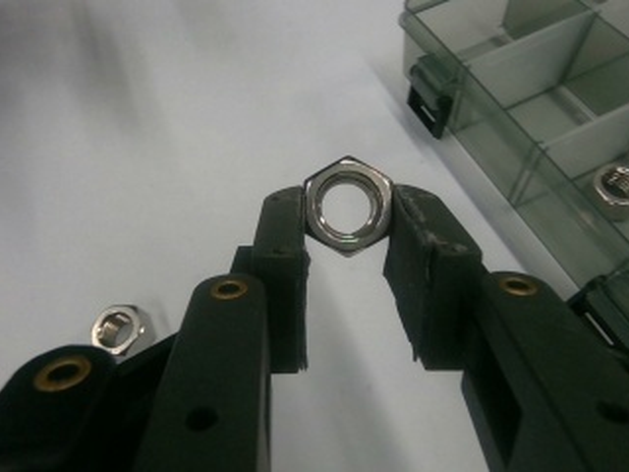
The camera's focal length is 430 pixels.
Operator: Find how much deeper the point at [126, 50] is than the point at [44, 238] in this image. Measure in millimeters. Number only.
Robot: 62
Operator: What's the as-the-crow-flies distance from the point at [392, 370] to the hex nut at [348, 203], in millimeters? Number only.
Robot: 76
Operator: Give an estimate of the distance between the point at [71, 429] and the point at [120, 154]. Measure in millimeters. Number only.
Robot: 205
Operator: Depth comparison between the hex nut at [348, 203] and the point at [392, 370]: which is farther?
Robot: hex nut at [348, 203]
